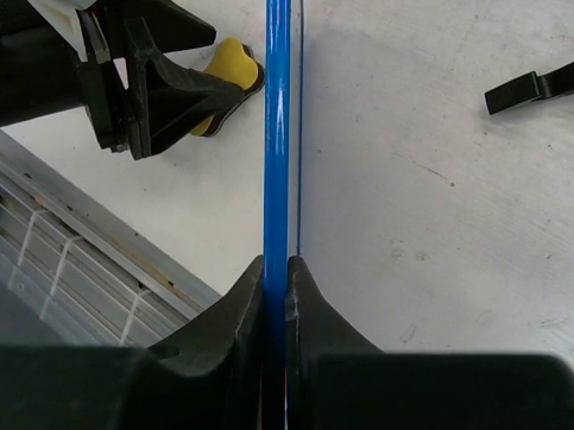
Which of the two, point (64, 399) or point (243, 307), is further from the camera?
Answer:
Point (243, 307).
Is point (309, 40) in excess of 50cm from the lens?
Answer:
No.
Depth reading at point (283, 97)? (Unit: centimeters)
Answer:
11cm.
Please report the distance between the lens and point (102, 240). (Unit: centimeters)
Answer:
42cm.
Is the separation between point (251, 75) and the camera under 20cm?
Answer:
No.
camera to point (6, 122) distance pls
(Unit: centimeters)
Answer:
24cm.
